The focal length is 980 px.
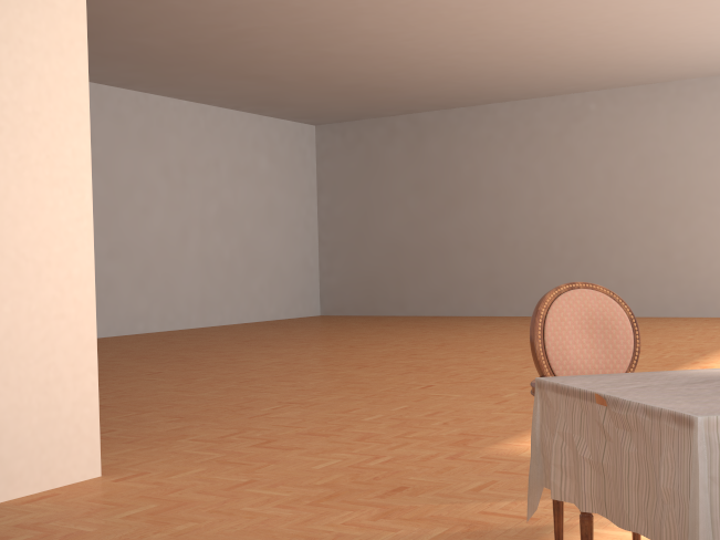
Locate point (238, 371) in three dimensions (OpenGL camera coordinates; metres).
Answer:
(-1.21, -1.01, -9.68)

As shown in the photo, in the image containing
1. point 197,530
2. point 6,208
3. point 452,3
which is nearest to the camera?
point 197,530

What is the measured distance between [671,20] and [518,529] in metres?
10.4

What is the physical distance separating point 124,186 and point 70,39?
445 inches

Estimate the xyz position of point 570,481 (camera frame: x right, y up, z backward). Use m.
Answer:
(0.55, -0.55, -2.60)

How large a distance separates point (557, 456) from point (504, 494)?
174cm

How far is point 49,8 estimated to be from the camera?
15.0 ft

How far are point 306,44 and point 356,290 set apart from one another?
7.88 m

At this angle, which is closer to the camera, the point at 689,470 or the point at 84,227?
the point at 689,470

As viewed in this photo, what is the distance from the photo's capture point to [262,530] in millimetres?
3737

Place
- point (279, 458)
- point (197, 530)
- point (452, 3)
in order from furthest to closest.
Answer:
point (452, 3) > point (279, 458) > point (197, 530)

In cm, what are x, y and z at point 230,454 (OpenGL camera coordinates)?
(-71, -101, -530)

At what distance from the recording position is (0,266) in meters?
4.28

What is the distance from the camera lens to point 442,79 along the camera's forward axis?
52.6ft

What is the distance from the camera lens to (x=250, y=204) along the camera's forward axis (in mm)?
18669

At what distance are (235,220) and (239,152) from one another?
131cm

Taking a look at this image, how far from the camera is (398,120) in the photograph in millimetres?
19714

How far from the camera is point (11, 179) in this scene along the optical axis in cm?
434

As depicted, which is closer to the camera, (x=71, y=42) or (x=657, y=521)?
(x=657, y=521)

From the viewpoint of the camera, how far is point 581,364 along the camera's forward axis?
3.33m

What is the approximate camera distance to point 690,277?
55.6 ft

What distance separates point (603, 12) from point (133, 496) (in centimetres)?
971

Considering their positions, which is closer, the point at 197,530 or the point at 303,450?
the point at 197,530
